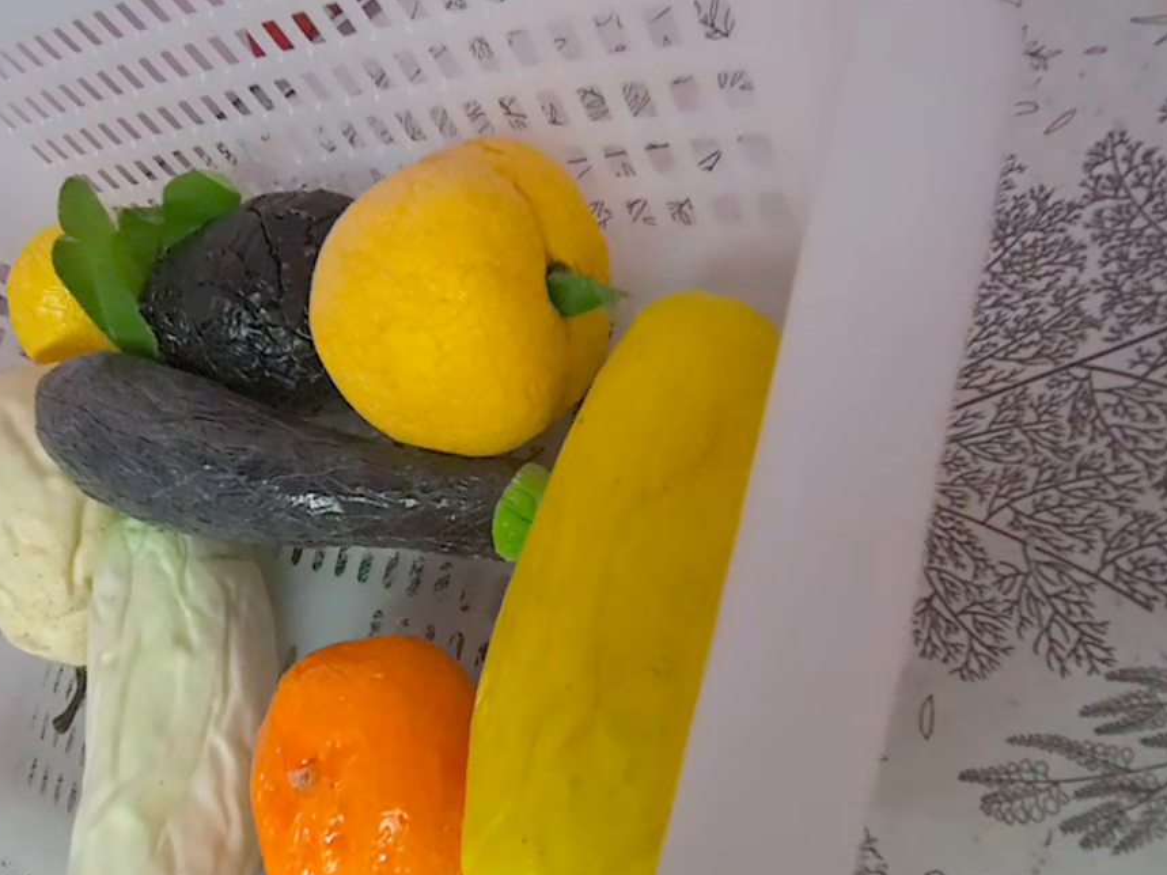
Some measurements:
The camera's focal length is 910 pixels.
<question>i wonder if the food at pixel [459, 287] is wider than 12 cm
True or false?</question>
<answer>False</answer>
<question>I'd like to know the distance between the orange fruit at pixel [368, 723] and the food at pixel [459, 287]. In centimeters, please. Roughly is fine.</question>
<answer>About 8 cm</answer>
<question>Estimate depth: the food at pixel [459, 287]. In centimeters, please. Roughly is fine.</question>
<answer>About 17 cm</answer>
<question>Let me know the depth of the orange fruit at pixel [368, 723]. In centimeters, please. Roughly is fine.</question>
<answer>About 18 cm</answer>
